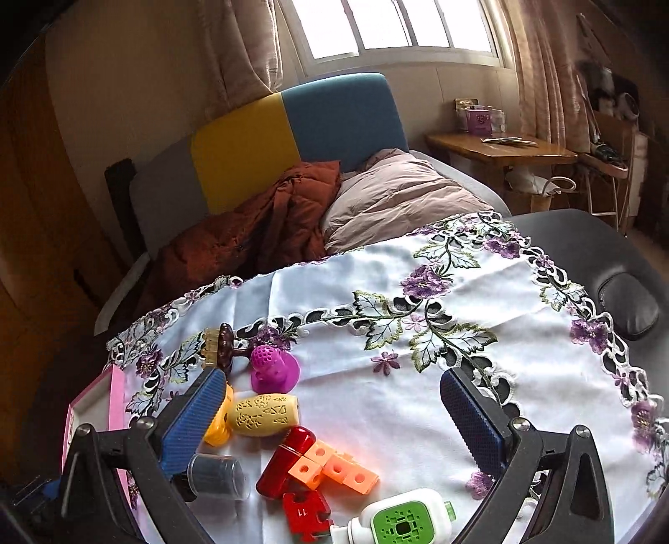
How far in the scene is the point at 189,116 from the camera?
2.715 ft

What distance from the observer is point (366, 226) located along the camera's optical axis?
19.90 inches

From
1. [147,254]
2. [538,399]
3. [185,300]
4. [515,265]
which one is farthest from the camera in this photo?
[147,254]

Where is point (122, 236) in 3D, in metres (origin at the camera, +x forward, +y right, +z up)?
(1.119, -1.253, 0.332)

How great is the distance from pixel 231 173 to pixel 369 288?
729 millimetres

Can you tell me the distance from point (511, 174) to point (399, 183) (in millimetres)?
598

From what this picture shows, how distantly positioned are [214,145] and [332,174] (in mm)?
476

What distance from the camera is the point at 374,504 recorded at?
12.7 cm

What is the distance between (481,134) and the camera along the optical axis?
846 millimetres

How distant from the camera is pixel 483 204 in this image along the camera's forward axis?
44.8cm

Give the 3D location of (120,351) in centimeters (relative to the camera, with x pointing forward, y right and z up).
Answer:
(36.9, -42.0, -11.6)

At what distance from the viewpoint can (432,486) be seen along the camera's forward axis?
0.146 meters

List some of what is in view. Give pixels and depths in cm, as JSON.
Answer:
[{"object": "orange perforated bar", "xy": [339, 467], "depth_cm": 16.6}]

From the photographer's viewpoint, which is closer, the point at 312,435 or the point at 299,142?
the point at 312,435

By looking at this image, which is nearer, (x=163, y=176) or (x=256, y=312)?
(x=256, y=312)

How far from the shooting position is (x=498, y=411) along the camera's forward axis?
0.069 metres

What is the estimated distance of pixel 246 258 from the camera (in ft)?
2.026

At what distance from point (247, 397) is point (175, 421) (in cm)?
20.6
